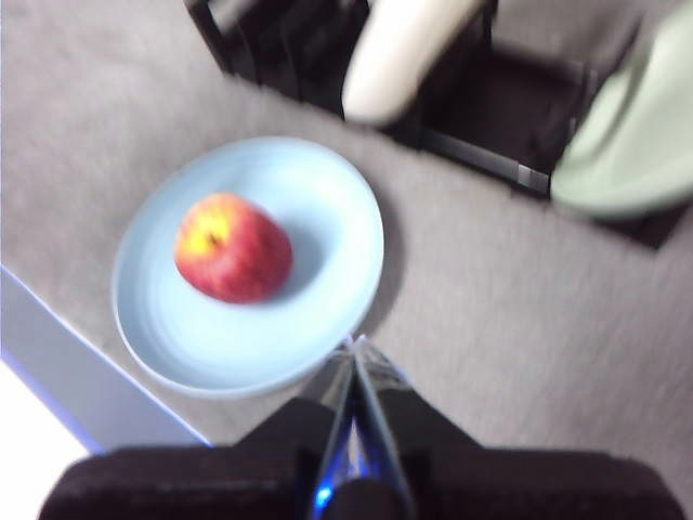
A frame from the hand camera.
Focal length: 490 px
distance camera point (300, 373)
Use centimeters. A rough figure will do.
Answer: Roughly 31 centimeters from the viewpoint.
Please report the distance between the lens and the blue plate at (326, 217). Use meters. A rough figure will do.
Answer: Close to 0.37 meters.
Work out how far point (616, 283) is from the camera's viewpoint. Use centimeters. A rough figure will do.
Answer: 31 centimeters or so.
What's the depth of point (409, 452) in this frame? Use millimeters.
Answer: Depth: 74 millimeters.
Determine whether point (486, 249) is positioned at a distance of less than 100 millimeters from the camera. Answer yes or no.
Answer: no
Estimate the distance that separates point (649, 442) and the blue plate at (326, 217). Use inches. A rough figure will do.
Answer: They're about 10 inches apart.
